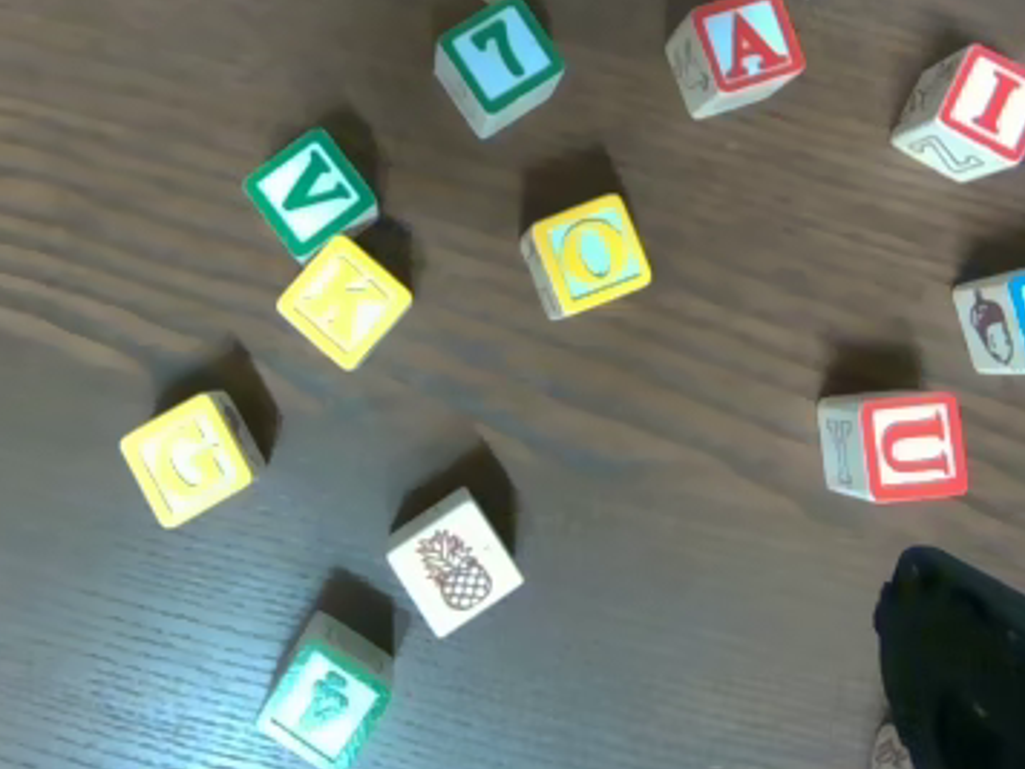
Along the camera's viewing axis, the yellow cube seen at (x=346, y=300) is 28.0cm out.
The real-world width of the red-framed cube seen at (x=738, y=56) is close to 3.8cm.
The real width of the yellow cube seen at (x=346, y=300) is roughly 3.1cm.
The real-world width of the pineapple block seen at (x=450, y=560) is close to 3.0cm.
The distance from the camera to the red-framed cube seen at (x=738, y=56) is 29.0cm.
